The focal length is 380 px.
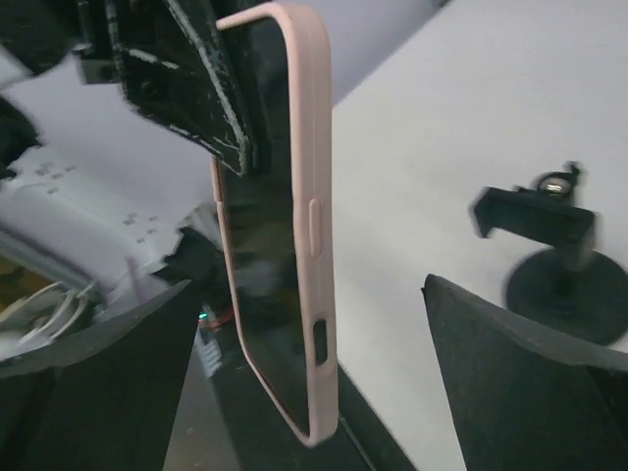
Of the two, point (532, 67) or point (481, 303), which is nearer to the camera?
point (481, 303)

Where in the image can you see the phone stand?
(549, 251)

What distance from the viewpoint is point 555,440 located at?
0.070 meters

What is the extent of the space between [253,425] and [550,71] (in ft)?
2.120

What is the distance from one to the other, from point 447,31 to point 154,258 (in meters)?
0.705

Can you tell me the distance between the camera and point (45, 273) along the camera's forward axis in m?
0.753

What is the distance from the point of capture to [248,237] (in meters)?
0.146

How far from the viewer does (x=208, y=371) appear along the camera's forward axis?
1.822ft

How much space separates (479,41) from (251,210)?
0.732 meters

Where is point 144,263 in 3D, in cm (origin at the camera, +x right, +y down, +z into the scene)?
(-22.2, 2.9, 49.7)

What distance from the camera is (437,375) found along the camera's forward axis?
0.396m

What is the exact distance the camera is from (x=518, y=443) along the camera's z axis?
0.269 ft

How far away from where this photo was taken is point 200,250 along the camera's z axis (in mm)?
540

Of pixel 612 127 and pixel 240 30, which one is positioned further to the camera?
pixel 612 127

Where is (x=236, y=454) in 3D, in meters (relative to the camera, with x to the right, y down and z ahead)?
(-0.094, 0.256, 0.454)

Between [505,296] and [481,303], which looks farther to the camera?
[505,296]

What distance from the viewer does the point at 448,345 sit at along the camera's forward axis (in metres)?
0.124

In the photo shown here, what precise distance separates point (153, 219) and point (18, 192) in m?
0.144
